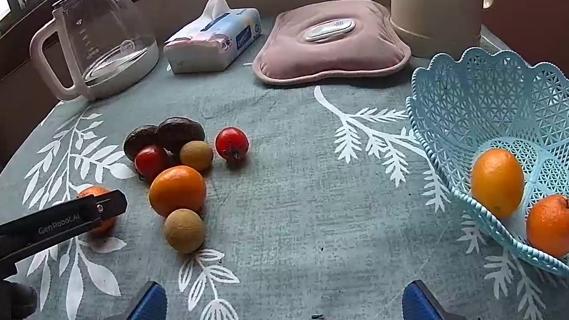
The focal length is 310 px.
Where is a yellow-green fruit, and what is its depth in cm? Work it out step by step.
Location: (184, 227)
Edges: (169, 215), (200, 246)
Size in the image = sqrt((200 - 169)^2 + (246 - 215)^2) = 44 px
Real size ≈ 2.8 cm
Distance from the camera = focal length * real size / size in the image = 310 * 2.8 / 44 = 19.7 cm
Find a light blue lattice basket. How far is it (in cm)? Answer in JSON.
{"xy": [521, 117], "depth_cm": 20.1}
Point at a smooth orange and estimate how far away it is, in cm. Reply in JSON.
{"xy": [178, 187], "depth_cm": 19.5}
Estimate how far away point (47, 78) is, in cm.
32.7
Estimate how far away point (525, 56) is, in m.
0.500
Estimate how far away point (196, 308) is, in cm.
16.5
